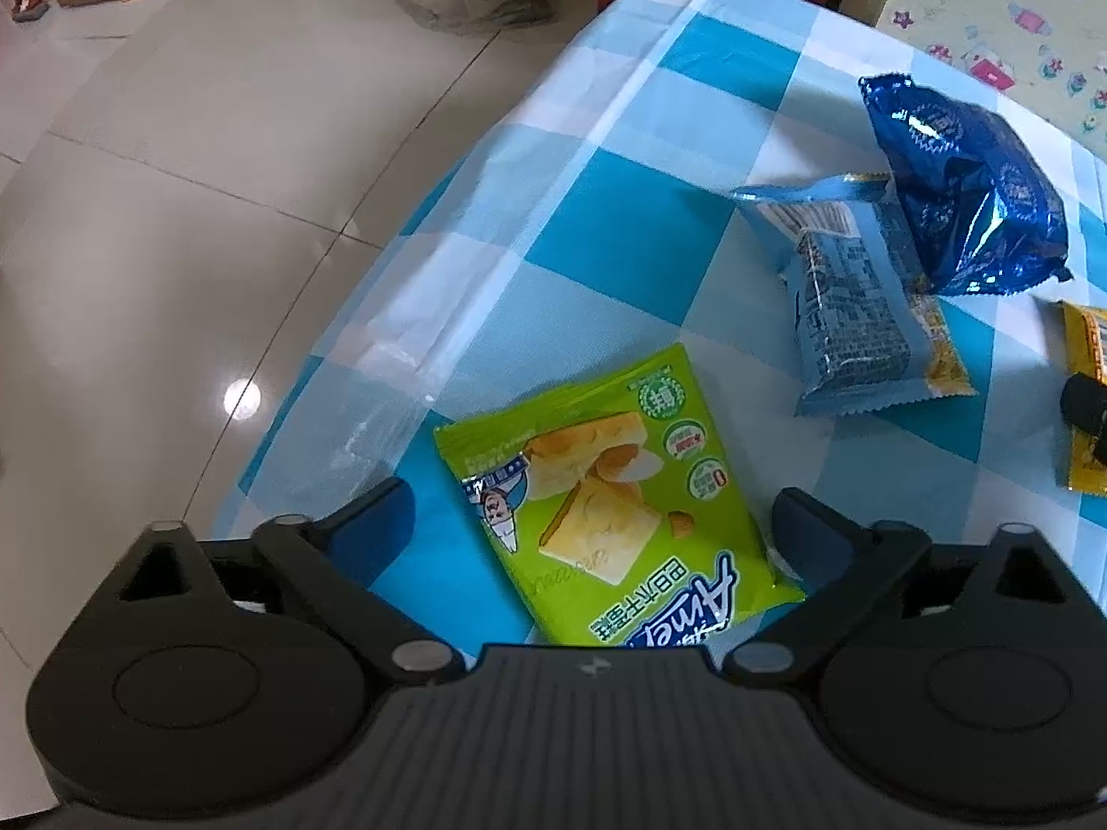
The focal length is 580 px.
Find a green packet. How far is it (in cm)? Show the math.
Position in the image: (601, 488)
Edges: (507, 568), (726, 462)
Size in pixels = sqrt((726 - 507)**2 + (568 - 462)**2) = 243 px
True size ~ 6.3 cm
Distance = focal length * true size / size in pixels = 580 * 6.3 / 243 = 15.0 cm
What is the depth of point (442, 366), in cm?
16.4
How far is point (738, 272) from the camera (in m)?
0.180
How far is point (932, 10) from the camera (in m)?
0.220
